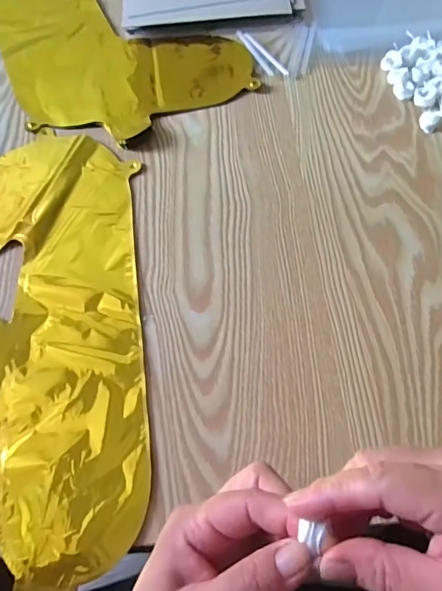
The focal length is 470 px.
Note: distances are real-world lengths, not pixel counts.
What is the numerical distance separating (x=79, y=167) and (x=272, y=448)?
31.6 centimetres

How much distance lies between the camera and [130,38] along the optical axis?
0.542 meters

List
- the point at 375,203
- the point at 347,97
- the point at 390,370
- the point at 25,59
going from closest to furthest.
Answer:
the point at 390,370 < the point at 375,203 < the point at 347,97 < the point at 25,59

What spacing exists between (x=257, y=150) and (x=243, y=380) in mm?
230

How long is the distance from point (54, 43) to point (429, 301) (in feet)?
1.656

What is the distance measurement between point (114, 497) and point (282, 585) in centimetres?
16.1

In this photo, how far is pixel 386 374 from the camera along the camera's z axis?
1.164 feet

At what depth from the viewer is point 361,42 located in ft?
1.688

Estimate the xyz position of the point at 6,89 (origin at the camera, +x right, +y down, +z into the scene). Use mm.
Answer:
(-237, -228, 520)

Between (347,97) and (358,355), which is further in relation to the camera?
(347,97)

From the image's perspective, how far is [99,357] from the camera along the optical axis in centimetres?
37.5

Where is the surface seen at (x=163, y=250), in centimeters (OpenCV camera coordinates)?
(-5.1, -4.0, 41.6)

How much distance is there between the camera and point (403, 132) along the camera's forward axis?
0.455m

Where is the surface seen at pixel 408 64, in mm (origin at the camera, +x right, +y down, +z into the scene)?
(199, -246, 484)

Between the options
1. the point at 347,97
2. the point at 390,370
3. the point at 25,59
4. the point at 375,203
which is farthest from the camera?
the point at 25,59

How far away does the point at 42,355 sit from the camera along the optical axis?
0.380 metres

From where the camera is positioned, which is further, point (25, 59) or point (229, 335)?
point (25, 59)

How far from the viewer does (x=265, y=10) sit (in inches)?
21.15

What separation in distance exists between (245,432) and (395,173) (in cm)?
27.3

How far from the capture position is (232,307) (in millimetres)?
388

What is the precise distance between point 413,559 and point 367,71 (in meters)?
0.464

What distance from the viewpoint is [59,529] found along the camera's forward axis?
1.070 feet

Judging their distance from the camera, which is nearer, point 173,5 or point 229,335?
point 229,335
